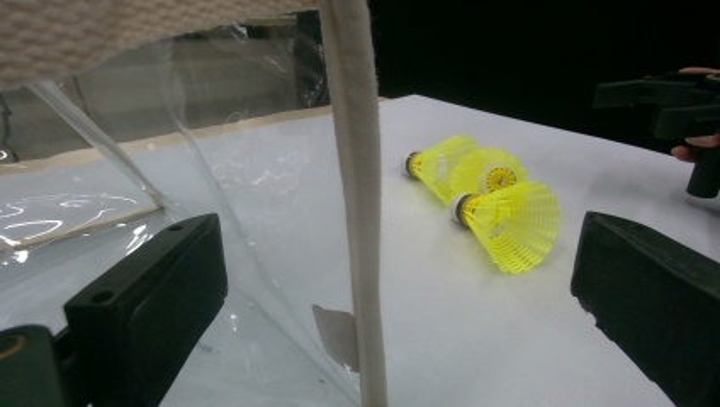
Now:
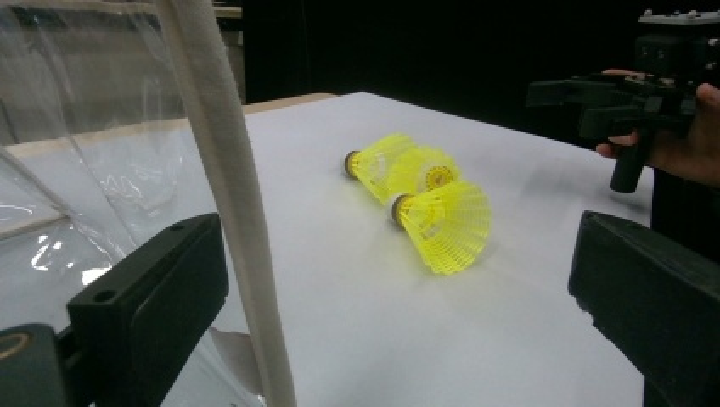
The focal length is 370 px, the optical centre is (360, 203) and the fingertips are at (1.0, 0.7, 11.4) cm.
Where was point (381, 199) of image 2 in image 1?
[444, 199]
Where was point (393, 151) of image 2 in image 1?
[455, 152]
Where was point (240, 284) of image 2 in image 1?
[351, 265]
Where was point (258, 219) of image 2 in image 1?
[376, 205]
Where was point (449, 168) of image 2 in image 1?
[512, 170]
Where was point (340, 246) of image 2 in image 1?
[406, 243]
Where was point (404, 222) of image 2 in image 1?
[470, 220]
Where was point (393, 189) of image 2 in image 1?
[455, 189]
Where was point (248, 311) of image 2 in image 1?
[356, 290]
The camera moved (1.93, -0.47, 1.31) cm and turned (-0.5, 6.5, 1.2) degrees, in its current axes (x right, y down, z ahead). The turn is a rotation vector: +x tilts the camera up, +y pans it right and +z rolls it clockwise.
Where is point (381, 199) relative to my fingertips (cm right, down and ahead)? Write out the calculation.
In image 1: (444, 199)
Lens distortion: small
With the camera's turn undone = (444, 199) rotated by (0.5, -6.5, -1.2) degrees = (401, 195)
Shift in x = 401 - 381 = 20 px
Pixels from centre = 401 - 360 = 41 px
Depth = (focal length × move right - pixels from centre × move ahead) / shift = (370 × 1.93 - 41 × 1.31) / 20 = (714.1 - 53.71) / 20 = 660.39 / 20 = 33.0 cm
Right of the camera = (x - centre x) × depth / focal length = (381 - 360) × 33.0 / 370 = 1.9 cm
Down from the camera = (y - centre y) × depth / focal length = (199 - 203) × 33.0 / 370 = -0.4 cm
From the fingertips = (right, down, depth) - fingertips = (1.9, -0.4, 33.0) - (1.0, 0.7, 11.4) = (0.9, -1.1, 21.6) cm
Is that point where the fingertips would close? no
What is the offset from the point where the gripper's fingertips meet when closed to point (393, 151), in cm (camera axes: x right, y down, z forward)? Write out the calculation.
In image 1: (455, 152)
Lens distortion: small, but the parallax is too slight for a reliable depth
Depth by eye ≈ 32.8 cm
Right of the camera = (x - centre x) × depth / focal length = (393 - 360) × 32.8 / 370 = 2.9 cm
Down from the camera = (y - centre y) × depth / focal length = (151 - 203) × 32.8 / 370 = -4.6 cm
From the fingertips = (right, down, depth) - fingertips = (2.9, -4.6, 32.8) - (1.0, 0.7, 11.4) = (1.9, -5.3, 21.4) cm
Is that point where the fingertips would close? no
